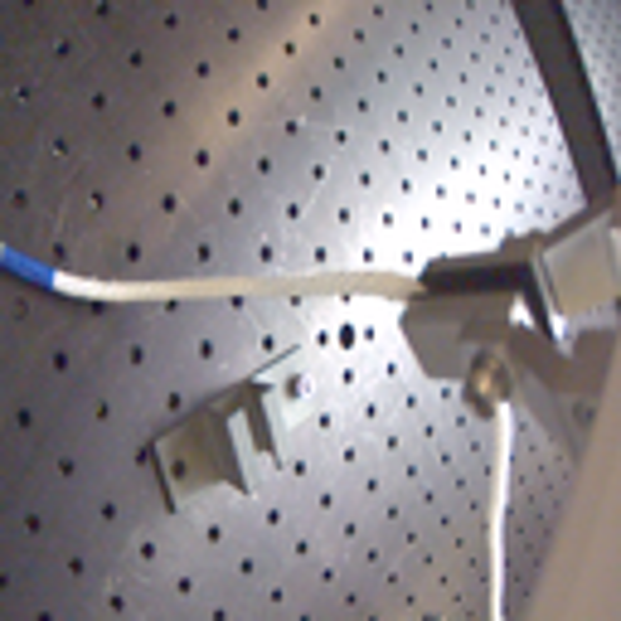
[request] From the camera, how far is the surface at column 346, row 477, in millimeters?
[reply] Estimated at 291mm.
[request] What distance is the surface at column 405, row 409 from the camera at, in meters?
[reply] Somewhere near 0.318m.
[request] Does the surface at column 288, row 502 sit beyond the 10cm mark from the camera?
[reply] Yes.
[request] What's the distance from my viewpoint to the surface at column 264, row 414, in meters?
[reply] Maybe 0.229m.
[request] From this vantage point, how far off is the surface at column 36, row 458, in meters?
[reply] 0.191m or so.
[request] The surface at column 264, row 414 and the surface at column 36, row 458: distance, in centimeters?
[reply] I get 10.3cm.
